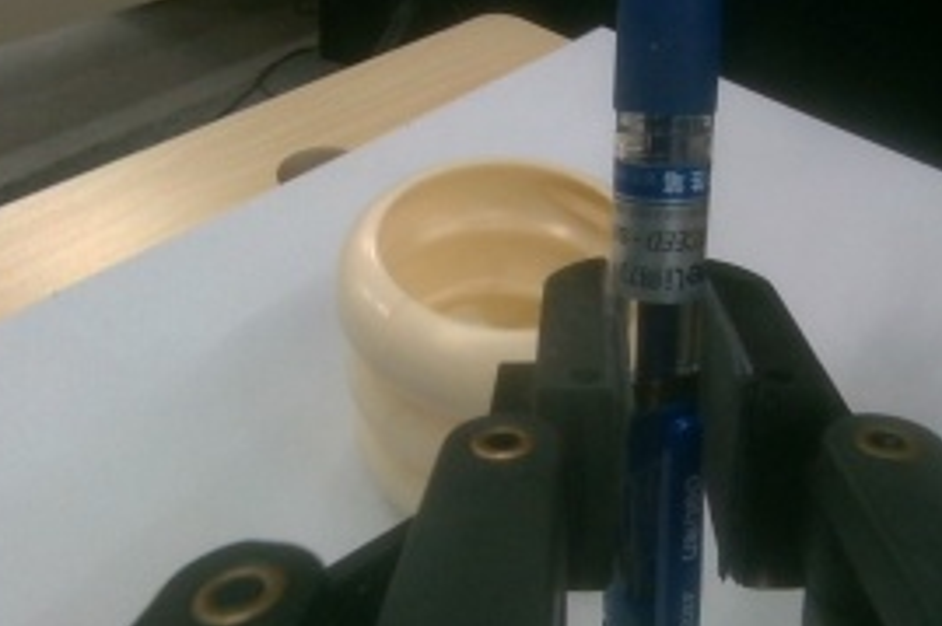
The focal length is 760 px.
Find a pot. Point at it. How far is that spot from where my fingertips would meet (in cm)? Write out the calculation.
Where the fingertips would meet: pixel (647, 320), depth: about 11.2 cm
Pot: pixel (456, 285), depth: about 27.4 cm
Forward = object depth - fingertip depth = 27.4 - 11.2 = 16.2 cm
Right of the fingertips: about -5.3 cm
Down from the fingertips: about -0.3 cm
Straight-line distance = sqrt(forward^2 + right^2 + down^2) = sqrt(16.2^2 + (-5.3)^2 + (-0.3)^2) = 17.0 cm
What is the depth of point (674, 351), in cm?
9.4
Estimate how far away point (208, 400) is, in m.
0.284
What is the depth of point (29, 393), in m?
0.277
